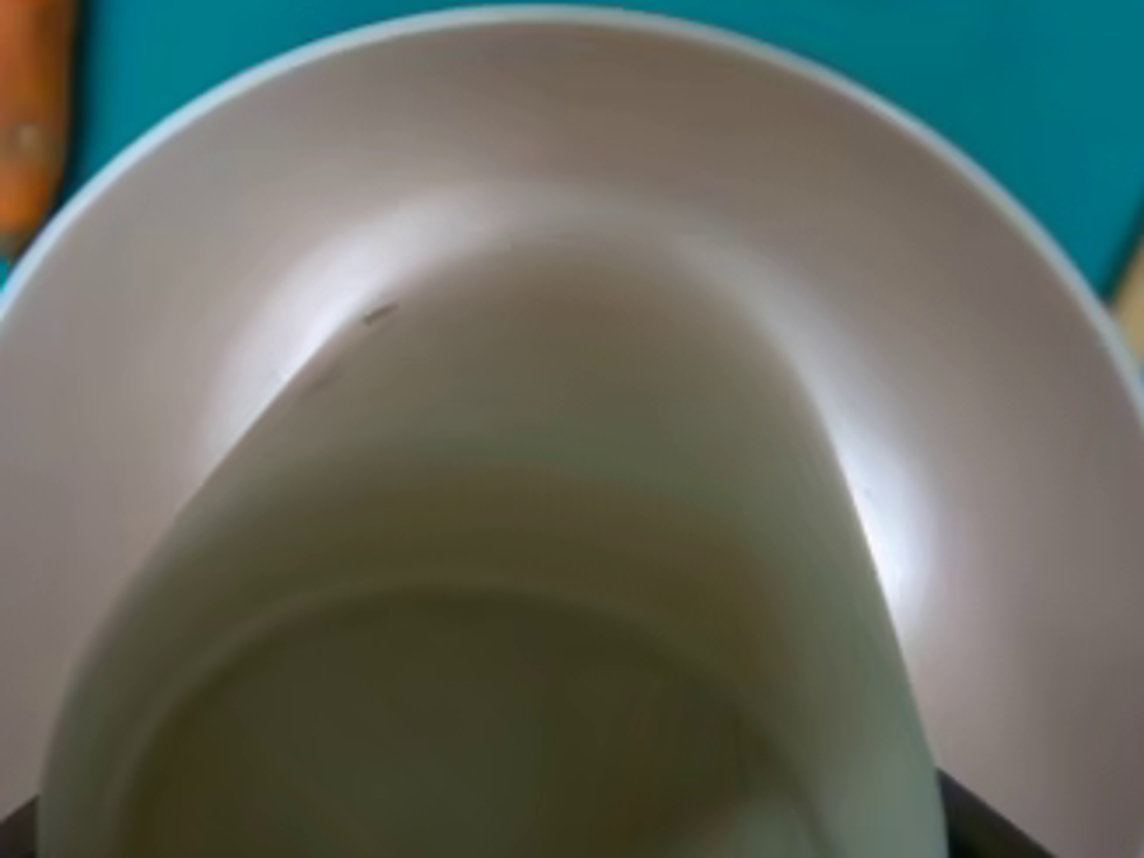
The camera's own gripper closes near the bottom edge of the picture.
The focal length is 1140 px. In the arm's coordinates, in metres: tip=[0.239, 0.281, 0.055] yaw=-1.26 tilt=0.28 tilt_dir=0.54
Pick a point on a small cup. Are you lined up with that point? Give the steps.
Small cup: at (495, 733)
Going straight down, the gripper lands at: (529, 599)
Error right in the image: about 0.001 m
Error up in the image: about 0.024 m, ignoring height (the point only appears below the landing spot because of the viewpoint)
Image right, in the arm's axes = (cos(yaw), sin(yaw)) = (cos(-1.26), sin(-1.26)) = (0.306, -0.952)
Image up, in the arm's axes = (-sin(yaw), cos(yaw)) = (0.952, 0.306)
Move = error right * image right + error up * image up = 0.001 * (0.306, -0.952) + 0.024 * (0.952, 0.306) = (0.023, 0.006) m
Target = tip + move = (0.239, 0.281) + (0.023, 0.006) = (0.262, 0.287) m
Distance to move = sqrt(0.023^2 + 0.006^2) = 0.024 m
Lined up (within 0.02 m)? 0.024 >= 0.02, so no
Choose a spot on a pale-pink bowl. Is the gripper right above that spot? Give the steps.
Pale-pink bowl: at (547, 103)
Going straight down, the gripper lands at: (529, 599)
Error right in the image: about 0.002 m
Error up in the image: about 0.062 m
Image right, in the arm's axes = (cos(yaw), sin(yaw)) = (cos(-1.26), sin(-1.26)) = (0.306, -0.952)
Image up, in the arm's axes = (-sin(yaw), cos(yaw)) = (0.952, 0.306)
Move = error right * image right + error up * image up = 0.002 * (0.306, -0.952) + 0.062 * (0.952, 0.306) = (0.060, 0.017) m
Target = tip + move = (0.239, 0.281) + (0.060, 0.017) = (0.299, 0.298) m
Distance to move = sqrt(0.060^2 + 0.017^2) = 0.062 m
Lined up (within 0.02 m)? 0.062 >= 0.02, so no
